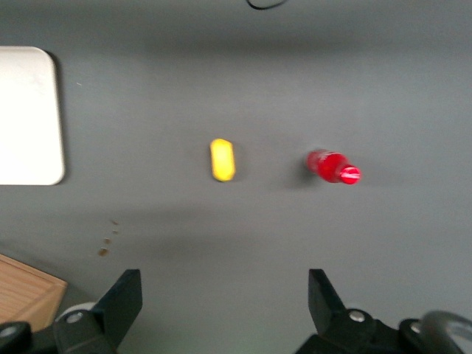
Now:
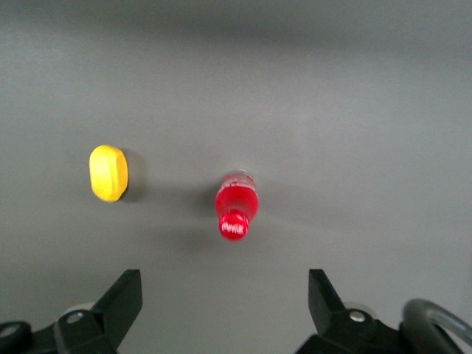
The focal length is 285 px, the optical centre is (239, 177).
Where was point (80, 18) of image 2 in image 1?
[193, 47]
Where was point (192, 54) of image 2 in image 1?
[277, 66]
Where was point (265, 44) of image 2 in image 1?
[331, 53]
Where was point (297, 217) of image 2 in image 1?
[362, 180]
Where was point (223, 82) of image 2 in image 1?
[301, 84]
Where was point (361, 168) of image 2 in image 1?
[407, 138]
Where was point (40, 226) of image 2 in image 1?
[167, 206]
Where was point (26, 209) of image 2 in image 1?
[156, 195]
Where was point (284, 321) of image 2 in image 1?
[357, 263]
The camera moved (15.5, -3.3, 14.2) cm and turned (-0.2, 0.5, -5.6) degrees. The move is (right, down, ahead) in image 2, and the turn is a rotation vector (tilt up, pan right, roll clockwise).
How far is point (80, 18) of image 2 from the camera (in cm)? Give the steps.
In image 1: (193, 47)
Lens distortion: small
Without the rotation = (193, 47) rotated by (0.2, -0.5, 5.6) degrees = (203, 42)
Parallax in x = 203 - 80 = 123 px
Pixels from centre = 203 - 239 = -36 px
Depth = (focal length * move right - pixels from centre * move ahead) / parallax = (285 * 15.5 - (-36) * 14.2) / 123 = (4417.5 - (-511.2)) / 123 = 4928.7 / 123 = 40.1 cm
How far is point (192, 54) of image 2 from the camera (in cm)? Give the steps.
In image 1: (277, 66)
Lens distortion: small
Without the rotation = (277, 66) rotated by (0.2, -0.5, 5.6) degrees = (285, 69)
Parallax in x = 285 - 192 = 93 px
Pixels from centre = 285 - 239 = 46 px
Depth = (focal length * move right - pixels from centre * move ahead) / parallax = (285 * 15.5 - 46 * 14.2) / 93 = (4417.5 - 653.2) / 93 = 3764.3 / 93 = 40.5 cm
